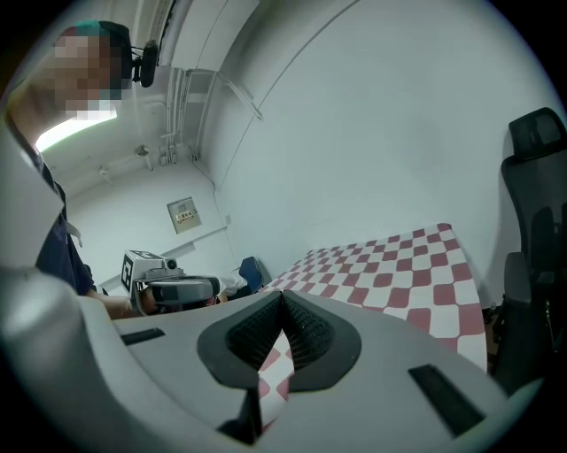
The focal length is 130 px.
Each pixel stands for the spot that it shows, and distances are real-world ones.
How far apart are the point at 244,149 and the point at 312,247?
50.51 inches

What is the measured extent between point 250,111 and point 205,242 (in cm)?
217.7

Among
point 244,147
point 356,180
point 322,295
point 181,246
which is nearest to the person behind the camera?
point 322,295

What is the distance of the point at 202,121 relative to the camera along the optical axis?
1.587 metres

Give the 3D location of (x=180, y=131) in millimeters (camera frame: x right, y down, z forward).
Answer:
(-1651, -1478, 1561)

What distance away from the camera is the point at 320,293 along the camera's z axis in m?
0.545

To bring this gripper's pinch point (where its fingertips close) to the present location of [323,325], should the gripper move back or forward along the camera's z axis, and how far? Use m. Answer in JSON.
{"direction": "back", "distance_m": 0.044}

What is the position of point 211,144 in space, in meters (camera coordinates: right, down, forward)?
(-1.218, -1.334, 1.903)

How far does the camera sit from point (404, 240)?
0.549 meters

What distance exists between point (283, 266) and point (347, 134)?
1.519 meters

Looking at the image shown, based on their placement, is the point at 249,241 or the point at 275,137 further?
the point at 249,241

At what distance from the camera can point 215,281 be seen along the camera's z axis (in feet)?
0.515

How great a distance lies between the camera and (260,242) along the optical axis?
6.091 feet

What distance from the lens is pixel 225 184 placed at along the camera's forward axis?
2.027m

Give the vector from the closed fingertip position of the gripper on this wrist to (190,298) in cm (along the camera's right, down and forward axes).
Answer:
(-10.7, 4.0, 2.6)

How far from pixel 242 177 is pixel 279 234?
2.834ft

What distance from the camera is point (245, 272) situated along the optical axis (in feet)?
6.795

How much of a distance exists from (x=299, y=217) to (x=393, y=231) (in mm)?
719

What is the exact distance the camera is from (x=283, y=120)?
35.27 inches

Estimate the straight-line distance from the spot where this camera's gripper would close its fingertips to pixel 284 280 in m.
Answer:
0.819

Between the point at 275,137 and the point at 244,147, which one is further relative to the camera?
the point at 244,147

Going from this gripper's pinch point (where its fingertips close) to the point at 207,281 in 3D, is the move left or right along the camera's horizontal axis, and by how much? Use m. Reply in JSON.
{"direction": "left", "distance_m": 0.087}

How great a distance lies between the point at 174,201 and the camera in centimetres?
204.0

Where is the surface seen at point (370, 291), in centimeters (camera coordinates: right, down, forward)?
(31.2, 24.4, 39.7)

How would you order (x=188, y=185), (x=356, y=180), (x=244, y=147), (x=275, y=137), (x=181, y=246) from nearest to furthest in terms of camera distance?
1. (x=356, y=180)
2. (x=275, y=137)
3. (x=244, y=147)
4. (x=181, y=246)
5. (x=188, y=185)

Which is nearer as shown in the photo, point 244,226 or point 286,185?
point 286,185

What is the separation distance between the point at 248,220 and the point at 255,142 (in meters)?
1.050
